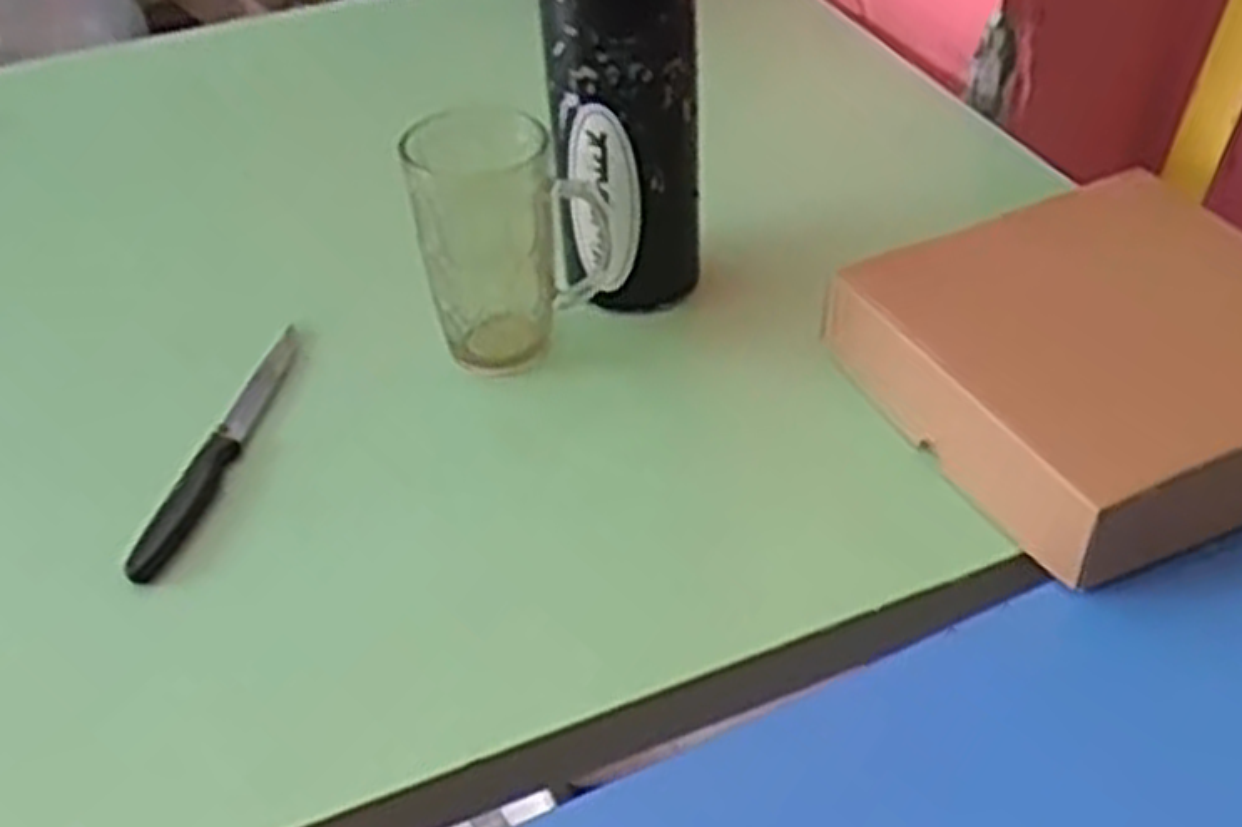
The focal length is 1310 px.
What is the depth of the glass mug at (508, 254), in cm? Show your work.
Endpoints: (501, 106), (501, 372)
Actual size ≈ 14.7 cm
Size in the image = 372 - 106 = 266 px
Distance from the camera = focal length × actual size / size in the image = 1310 × 14.7 / 266 = 72.4 cm
